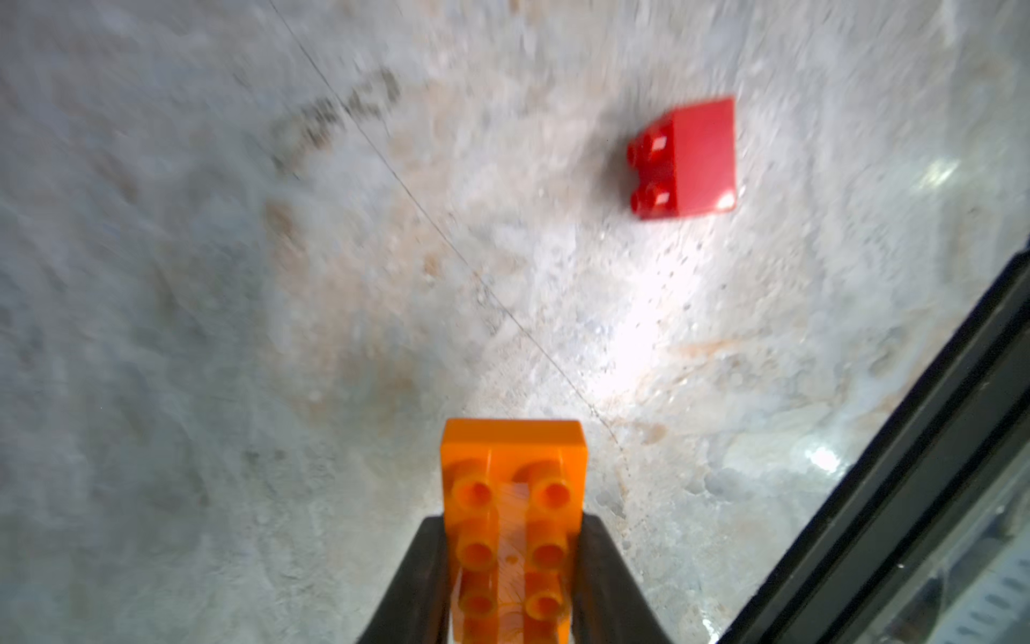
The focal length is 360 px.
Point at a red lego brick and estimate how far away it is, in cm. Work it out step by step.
Location: (681, 155)
Opposite edges: (629, 162), (734, 155)
Apparent size = √((734 - 629)² + (162 - 155)²) = 105 px
Physical size ≈ 3.4 cm
Depth = focal length · physical size / apparent size = 360 · 3.4 / 105 = 11.7 cm
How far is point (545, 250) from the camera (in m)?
0.149
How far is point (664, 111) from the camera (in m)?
0.137
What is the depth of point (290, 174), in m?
0.141
